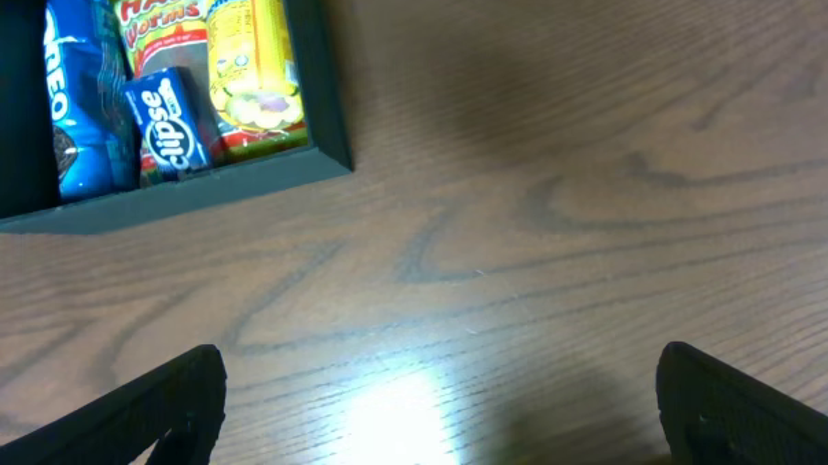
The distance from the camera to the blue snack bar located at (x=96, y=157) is 29.1 centimetres.
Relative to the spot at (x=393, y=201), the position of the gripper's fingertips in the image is lower.
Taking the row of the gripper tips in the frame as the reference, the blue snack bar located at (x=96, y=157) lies above it.
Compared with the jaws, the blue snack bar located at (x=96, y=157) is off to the left.
